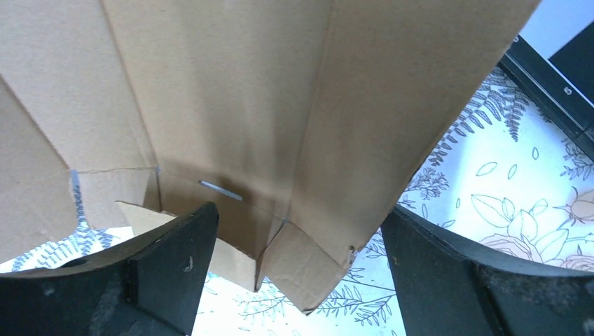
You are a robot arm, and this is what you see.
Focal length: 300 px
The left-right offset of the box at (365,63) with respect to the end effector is 2 centimeters to the right.
